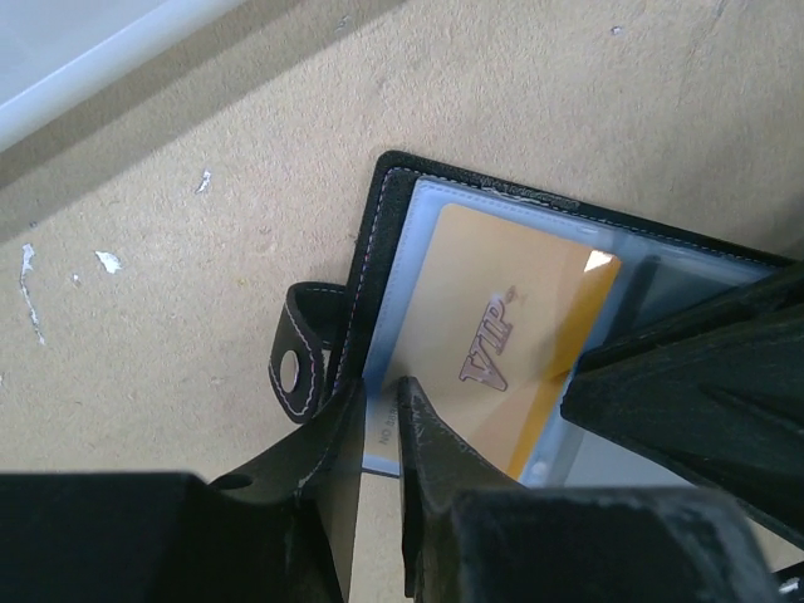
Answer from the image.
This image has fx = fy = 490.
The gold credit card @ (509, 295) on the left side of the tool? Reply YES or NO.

NO.

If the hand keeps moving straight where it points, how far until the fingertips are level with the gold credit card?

17mm.

